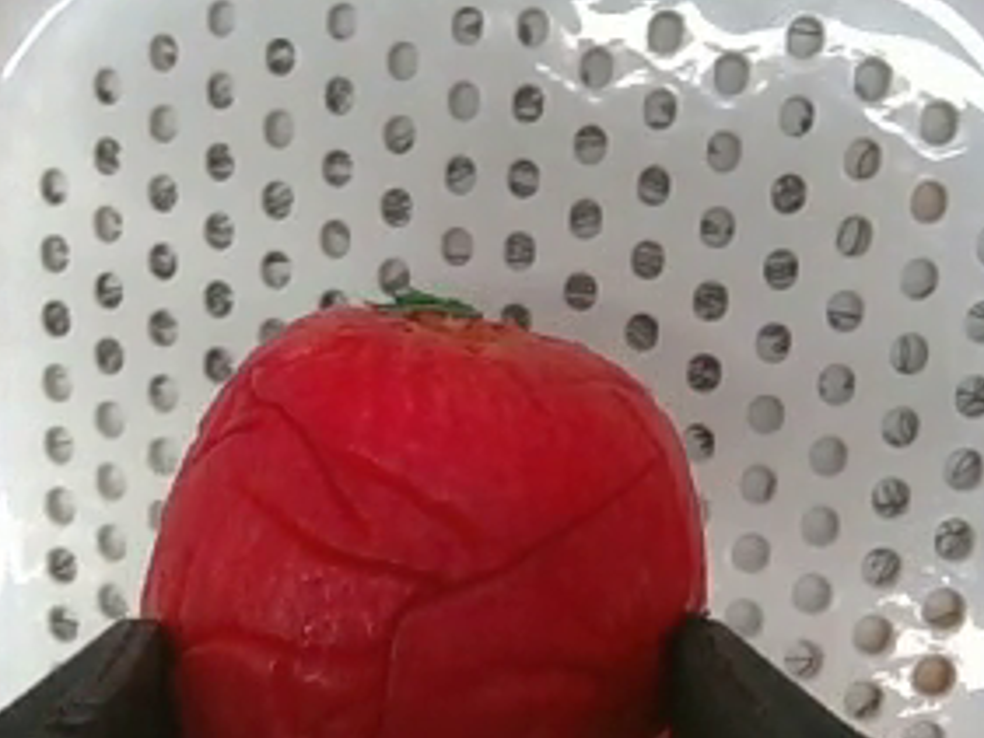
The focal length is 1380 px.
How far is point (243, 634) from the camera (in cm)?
13.1
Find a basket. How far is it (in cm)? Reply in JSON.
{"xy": [982, 47], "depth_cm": 20.4}
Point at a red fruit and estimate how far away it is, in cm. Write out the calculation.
Position in the image: (428, 561)
Opposite edges: (151, 563), (659, 667)
Size in the image = √((659 - 151)² + (667 - 563)²) = 519 px
Real size ≈ 5.3 cm
Depth = focal length · real size / size in the image = 1380 · 5.3 / 519 = 14.1 cm
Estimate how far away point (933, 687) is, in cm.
23.2
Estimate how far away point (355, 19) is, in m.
0.230
